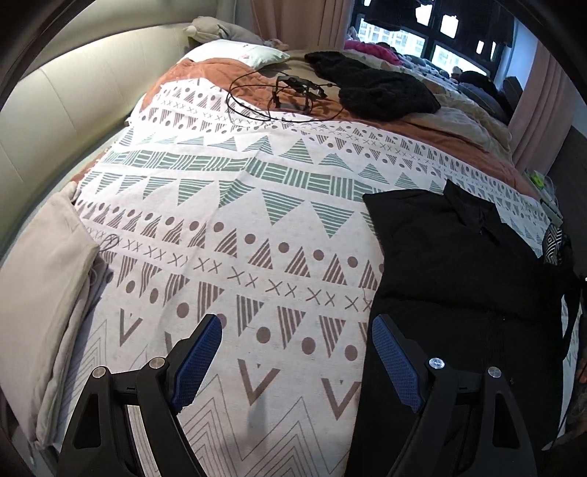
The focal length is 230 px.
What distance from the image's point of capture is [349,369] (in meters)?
0.194

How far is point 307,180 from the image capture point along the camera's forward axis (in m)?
0.373

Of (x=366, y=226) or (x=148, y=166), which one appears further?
(x=148, y=166)

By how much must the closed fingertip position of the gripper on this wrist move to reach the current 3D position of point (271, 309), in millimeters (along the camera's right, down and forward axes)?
(-23, 21, 95)

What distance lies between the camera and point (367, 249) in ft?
0.961

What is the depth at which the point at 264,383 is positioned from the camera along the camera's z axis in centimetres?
17.8

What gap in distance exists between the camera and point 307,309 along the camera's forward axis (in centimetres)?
23.1

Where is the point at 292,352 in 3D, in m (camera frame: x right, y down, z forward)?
(-0.001, 0.092, 0.200)

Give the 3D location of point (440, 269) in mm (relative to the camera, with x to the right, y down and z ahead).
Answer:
(194, 19, 252)

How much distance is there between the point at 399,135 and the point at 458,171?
7.94 inches

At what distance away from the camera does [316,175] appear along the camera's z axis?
38.1 cm

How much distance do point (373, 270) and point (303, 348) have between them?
134 mm

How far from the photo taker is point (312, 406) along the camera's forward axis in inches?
6.70

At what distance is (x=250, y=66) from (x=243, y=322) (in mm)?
758

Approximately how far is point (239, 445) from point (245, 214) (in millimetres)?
276

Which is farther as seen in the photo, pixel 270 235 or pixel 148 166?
pixel 148 166

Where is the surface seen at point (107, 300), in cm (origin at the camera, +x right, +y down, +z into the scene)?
(-22.6, 5.5, 19.9)

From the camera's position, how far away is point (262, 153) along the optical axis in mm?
397

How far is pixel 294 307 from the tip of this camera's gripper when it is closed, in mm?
101

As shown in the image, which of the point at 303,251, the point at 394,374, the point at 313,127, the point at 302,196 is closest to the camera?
the point at 394,374

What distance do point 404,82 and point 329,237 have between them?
0.769 meters

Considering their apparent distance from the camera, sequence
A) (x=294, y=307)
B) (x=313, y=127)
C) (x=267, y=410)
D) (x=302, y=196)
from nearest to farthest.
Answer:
1. (x=267, y=410)
2. (x=294, y=307)
3. (x=302, y=196)
4. (x=313, y=127)

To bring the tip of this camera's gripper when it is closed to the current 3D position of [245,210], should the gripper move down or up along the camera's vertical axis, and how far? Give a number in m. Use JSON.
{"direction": "up", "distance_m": 0.097}

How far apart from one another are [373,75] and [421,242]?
739 millimetres

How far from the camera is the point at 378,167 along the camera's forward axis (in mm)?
432

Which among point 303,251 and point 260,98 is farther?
point 260,98

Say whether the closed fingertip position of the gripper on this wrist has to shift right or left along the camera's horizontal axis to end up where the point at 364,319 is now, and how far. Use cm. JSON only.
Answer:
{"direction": "right", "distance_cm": 7.7}
